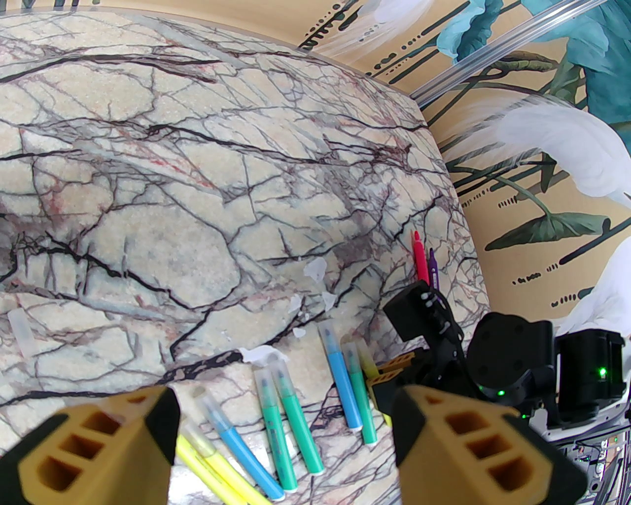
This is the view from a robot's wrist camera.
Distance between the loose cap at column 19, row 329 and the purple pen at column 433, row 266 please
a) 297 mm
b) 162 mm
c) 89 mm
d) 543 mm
d
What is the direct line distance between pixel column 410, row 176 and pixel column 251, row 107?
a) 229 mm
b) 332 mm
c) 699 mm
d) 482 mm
b
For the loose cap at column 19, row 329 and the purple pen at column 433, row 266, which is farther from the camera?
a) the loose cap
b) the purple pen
b
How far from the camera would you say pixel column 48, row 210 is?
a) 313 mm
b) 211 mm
b
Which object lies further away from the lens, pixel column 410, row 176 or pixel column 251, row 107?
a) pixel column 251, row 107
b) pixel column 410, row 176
b
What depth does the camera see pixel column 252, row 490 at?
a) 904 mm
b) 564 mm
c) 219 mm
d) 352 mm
c
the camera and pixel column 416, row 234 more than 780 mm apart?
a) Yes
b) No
b
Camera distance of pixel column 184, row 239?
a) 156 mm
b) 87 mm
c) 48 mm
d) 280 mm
d
